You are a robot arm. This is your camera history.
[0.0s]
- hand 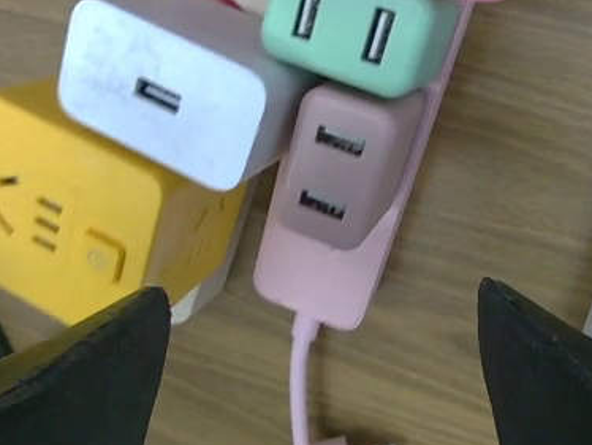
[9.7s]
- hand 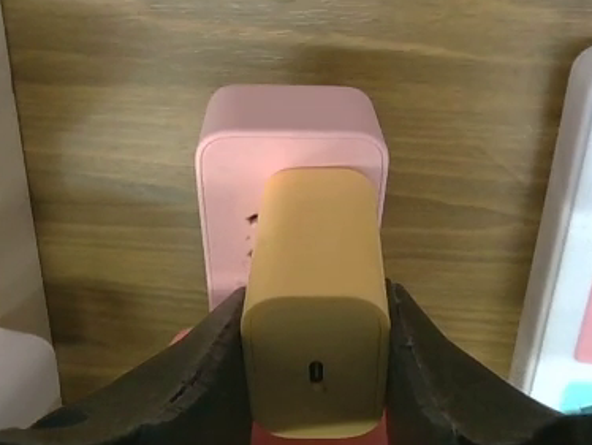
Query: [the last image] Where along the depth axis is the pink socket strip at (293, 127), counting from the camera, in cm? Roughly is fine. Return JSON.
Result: {"result_cm": 14}
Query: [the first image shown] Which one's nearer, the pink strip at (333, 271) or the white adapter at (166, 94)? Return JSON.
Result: {"result": "white adapter"}
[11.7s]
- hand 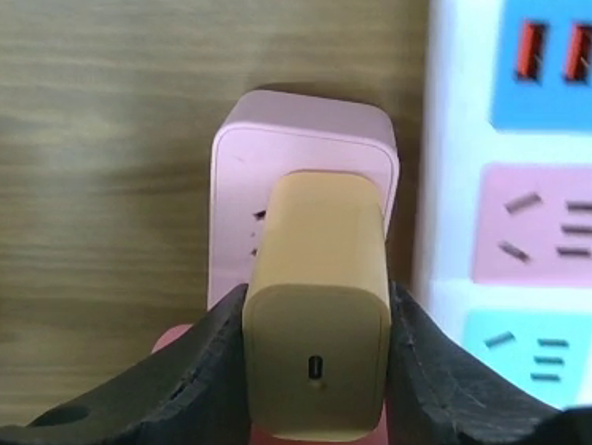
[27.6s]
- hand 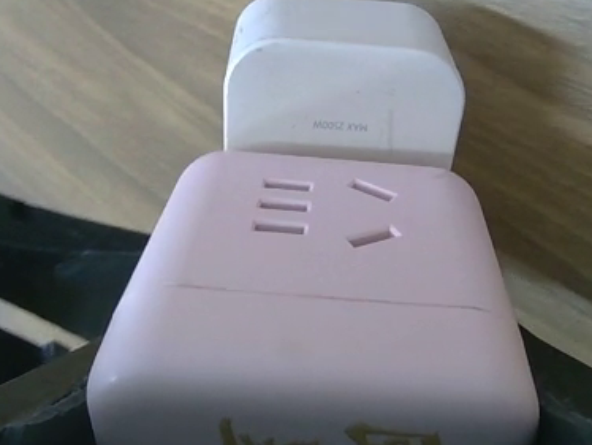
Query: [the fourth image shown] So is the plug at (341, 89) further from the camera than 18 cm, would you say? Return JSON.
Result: {"result": false}
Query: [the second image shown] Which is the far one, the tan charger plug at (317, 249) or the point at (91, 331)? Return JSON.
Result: {"result": "point at (91, 331)"}
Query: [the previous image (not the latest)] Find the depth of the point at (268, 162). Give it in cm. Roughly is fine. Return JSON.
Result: {"result_cm": 14}
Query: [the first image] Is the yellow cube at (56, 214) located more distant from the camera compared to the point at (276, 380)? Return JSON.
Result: {"result": false}
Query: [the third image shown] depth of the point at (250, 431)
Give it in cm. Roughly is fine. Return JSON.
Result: {"result_cm": 13}
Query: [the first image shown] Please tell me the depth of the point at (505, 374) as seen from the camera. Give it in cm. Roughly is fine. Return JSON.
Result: {"result_cm": 12}
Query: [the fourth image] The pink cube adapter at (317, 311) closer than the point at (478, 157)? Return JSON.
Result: {"result": true}
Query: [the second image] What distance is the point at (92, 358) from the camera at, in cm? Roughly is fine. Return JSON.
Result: {"result_cm": 28}
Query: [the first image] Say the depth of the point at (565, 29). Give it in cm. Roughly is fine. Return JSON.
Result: {"result_cm": 19}
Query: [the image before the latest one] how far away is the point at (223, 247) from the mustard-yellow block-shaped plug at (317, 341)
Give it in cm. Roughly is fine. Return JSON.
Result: {"result_cm": 5}
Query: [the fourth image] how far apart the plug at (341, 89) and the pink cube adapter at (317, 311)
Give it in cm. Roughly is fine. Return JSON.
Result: {"result_cm": 5}
